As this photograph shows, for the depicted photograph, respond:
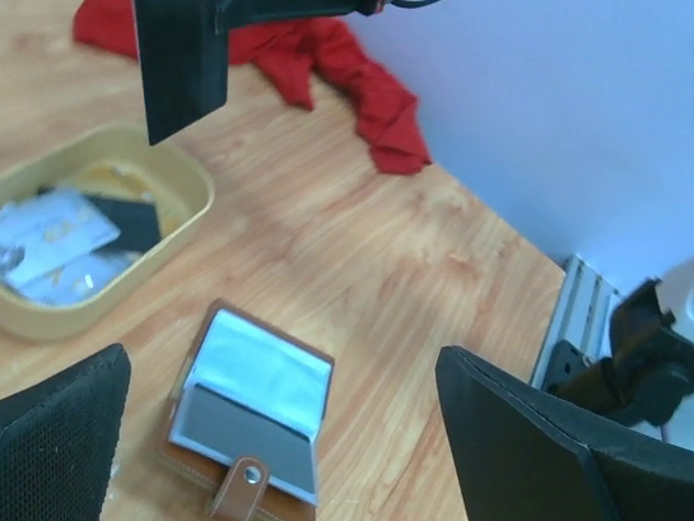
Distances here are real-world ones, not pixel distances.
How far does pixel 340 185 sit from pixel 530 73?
0.30m

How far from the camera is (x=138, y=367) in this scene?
337mm

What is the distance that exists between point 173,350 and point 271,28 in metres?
0.47

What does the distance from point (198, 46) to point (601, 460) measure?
0.23 m

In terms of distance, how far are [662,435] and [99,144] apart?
1.991 feet

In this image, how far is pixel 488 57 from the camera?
73.0 cm

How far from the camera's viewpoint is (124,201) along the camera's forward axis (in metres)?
0.40

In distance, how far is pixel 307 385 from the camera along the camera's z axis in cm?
38.6

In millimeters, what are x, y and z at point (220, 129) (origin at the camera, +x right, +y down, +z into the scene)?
(-128, -132, 549)

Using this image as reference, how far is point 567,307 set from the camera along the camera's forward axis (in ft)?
2.25

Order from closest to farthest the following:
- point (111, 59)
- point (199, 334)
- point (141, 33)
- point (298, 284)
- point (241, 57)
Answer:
1. point (141, 33)
2. point (199, 334)
3. point (298, 284)
4. point (111, 59)
5. point (241, 57)

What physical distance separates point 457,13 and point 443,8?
0.02m

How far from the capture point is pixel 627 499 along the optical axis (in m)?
0.07

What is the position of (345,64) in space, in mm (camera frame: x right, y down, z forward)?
(-4, -252, 721)

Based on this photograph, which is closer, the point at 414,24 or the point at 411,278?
the point at 411,278

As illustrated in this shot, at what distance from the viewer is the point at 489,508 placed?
0.11m

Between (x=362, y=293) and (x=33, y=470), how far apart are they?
42.0cm

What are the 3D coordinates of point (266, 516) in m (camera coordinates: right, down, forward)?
(-0.044, 0.138, 0.288)

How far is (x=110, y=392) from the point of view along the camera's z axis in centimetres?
12.7

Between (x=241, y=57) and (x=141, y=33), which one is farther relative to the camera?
(x=241, y=57)

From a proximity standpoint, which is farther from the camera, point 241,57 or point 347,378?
point 241,57

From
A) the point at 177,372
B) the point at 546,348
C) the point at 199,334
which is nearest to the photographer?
the point at 177,372

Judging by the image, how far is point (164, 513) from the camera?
290 millimetres
